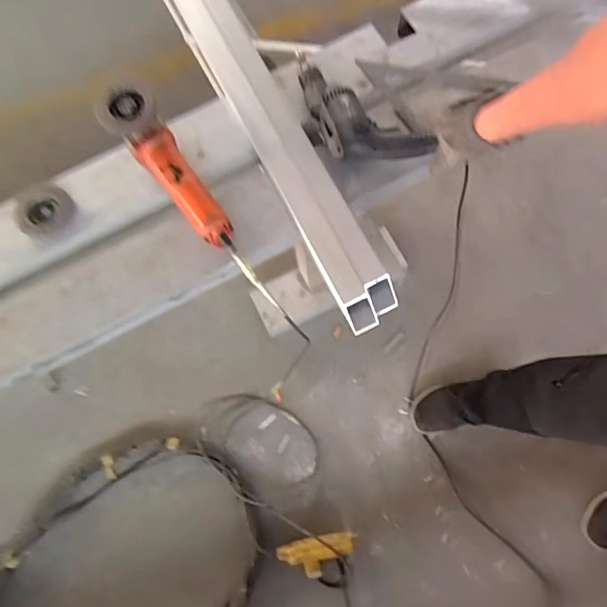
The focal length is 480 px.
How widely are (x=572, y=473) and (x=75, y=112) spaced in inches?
64.49

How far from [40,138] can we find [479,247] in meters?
1.317

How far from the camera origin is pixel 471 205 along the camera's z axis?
128.7 cm

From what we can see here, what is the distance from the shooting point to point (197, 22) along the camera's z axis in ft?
2.864

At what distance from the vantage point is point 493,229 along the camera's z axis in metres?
1.311

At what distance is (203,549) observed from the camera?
3.755 ft

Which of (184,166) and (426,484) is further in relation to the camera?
(426,484)

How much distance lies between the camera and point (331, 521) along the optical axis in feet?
3.678

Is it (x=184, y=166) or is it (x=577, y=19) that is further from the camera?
(x=577, y=19)

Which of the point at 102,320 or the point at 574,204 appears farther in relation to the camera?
the point at 574,204

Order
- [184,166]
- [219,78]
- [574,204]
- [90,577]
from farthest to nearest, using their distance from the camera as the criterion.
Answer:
[574,204] > [90,577] > [219,78] > [184,166]

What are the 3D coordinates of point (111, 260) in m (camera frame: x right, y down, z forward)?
(-0.326, -0.073, 0.825)

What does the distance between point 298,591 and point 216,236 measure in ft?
2.752

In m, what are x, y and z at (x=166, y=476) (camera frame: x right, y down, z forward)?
(-0.336, 0.426, 1.191)

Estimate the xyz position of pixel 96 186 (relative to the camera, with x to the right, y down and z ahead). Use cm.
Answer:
(-35.6, -20.3, 83.6)

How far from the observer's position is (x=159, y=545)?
3.764 ft

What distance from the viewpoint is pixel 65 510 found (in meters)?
1.165

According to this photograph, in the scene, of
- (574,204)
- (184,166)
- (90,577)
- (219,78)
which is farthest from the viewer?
(574,204)

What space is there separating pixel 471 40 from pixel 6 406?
1345 millimetres

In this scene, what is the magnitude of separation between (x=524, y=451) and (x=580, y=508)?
185 millimetres

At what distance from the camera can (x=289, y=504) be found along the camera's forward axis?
112.2cm

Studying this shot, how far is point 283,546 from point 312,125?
0.892m

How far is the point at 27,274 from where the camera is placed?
2.670 feet
